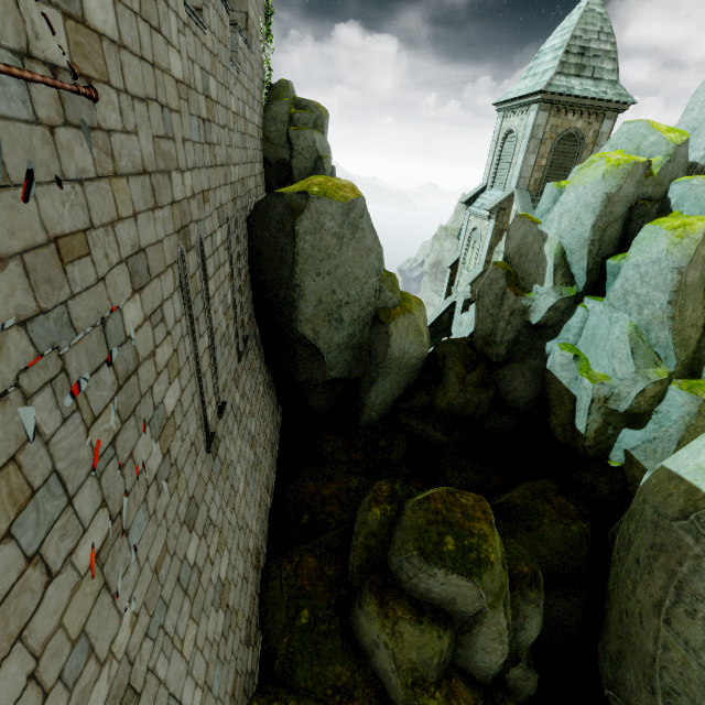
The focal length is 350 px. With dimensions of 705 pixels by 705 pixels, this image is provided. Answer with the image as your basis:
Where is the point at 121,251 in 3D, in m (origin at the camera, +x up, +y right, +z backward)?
(0.95, -2.19, -3.34)

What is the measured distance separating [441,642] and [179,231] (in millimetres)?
8416

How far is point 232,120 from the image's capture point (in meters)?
7.96

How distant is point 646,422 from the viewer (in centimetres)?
1020

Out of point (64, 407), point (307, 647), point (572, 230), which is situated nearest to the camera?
point (64, 407)

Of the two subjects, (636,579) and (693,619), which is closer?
(693,619)

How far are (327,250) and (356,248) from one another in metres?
0.99

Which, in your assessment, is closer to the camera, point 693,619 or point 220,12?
point 693,619

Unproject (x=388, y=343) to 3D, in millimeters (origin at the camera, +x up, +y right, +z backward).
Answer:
(305, 1167, -11492)

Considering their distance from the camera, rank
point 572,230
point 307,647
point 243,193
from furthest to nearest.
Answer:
point 572,230, point 243,193, point 307,647

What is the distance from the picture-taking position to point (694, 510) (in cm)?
549

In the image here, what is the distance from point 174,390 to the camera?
4809 millimetres

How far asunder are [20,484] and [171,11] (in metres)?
5.47

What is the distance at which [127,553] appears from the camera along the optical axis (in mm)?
3598

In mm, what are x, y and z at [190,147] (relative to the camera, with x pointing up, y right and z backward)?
(3007, -2379, -5160)

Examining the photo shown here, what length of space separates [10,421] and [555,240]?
12.9 metres

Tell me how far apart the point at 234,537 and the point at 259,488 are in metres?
2.51

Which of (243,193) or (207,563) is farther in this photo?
(243,193)

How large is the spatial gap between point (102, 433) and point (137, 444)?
0.70 metres

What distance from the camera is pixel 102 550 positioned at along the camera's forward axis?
10.3 ft

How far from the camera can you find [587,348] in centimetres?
1100

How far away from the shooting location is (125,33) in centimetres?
329

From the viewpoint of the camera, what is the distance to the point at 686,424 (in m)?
9.50
